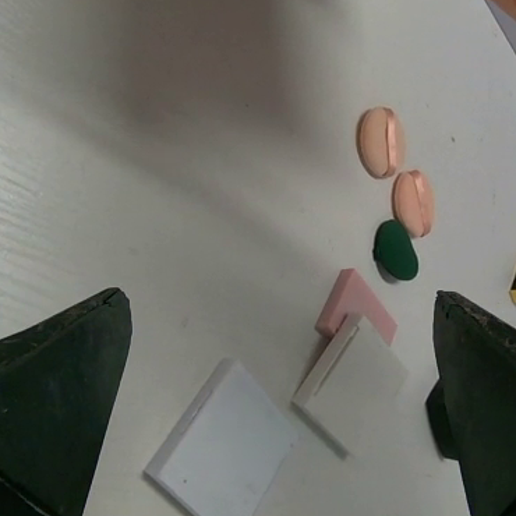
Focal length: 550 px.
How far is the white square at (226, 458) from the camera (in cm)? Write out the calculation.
Physical span ≈ 7.4 cm
Endpoints: (189, 512), (268, 399)
Span in pixels = √((268 − 189)² + (512 − 399)²) = 138 px
Depth = focal length × physical span ÷ span in pixels = 550 × 7.4 ÷ 138 = 29.5 cm
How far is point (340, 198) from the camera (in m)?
0.413
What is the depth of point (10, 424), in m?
0.090
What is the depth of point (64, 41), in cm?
25.9
